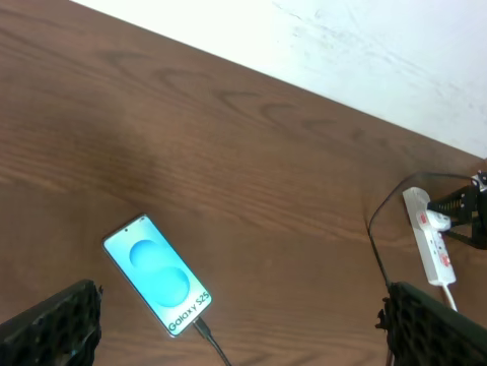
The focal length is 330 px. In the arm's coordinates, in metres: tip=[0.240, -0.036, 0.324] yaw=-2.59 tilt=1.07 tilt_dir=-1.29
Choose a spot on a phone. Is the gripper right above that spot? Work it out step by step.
Phone: at (170, 289)
Spot straight below the gripper: (99, 358)
Gap right in the image ~ 0.065 m
Gap up in the image ~ 0.079 m
Image right, in the arm's axes = (cos(yaw), sin(yaw)) = (cos(-2.59), sin(-2.59)) = (-0.852, -0.524)
Image up, in the arm's axes = (-sin(yaw), cos(yaw)) = (0.524, -0.852)
Move = gap right * image right + gap up * image up = 0.065 * (-0.852, -0.524) + 0.079 * (0.524, -0.852) = (-0.014, -0.101) m
Goal = tip + move = (0.240, -0.036) + (-0.014, -0.101) = (0.226, -0.137) m
Distance to move = sqrt((-0.014)**2 + (-0.101)**2) = 0.102 m
Lined up (within 0.02 m)? 0.102 >= 0.02, so no
